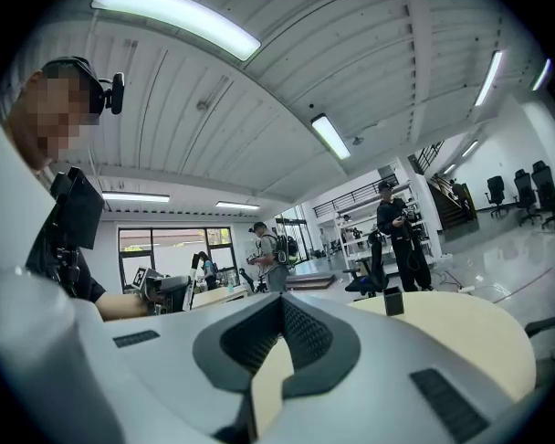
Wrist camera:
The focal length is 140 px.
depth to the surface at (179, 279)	27.0 cm
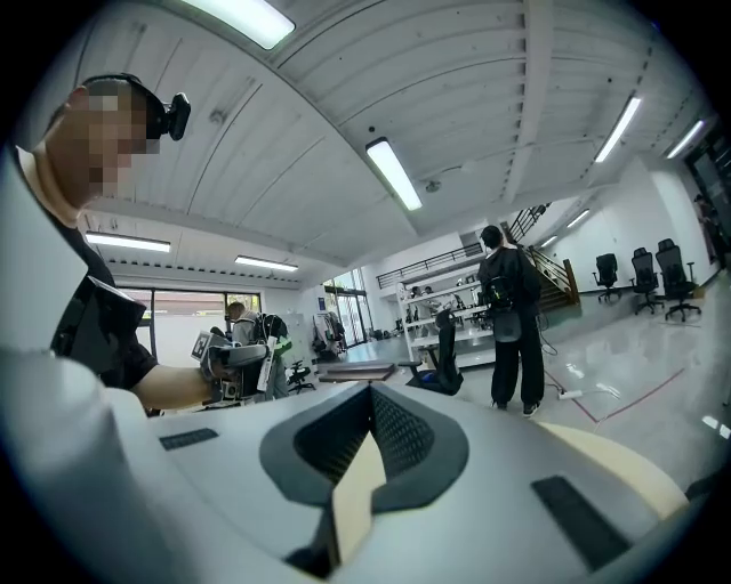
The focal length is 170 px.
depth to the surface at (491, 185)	220.2 cm
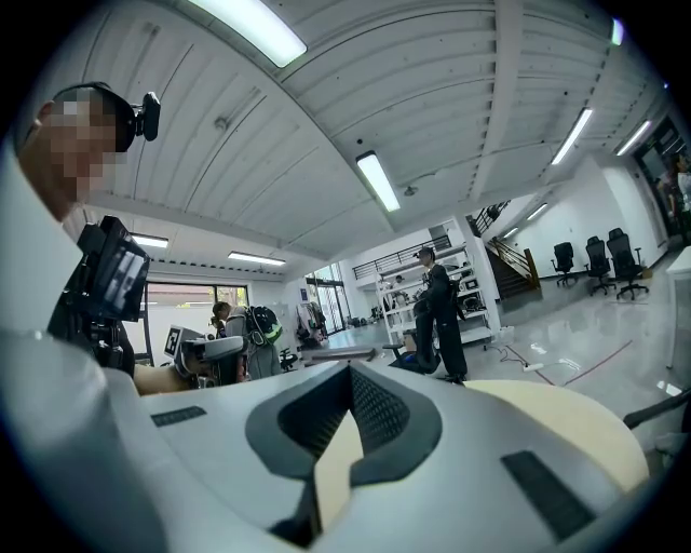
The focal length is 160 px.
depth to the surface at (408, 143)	152.0 cm
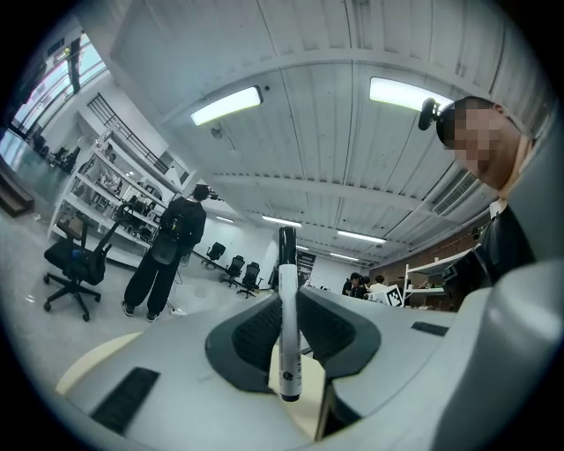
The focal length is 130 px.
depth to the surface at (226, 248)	509.7 cm
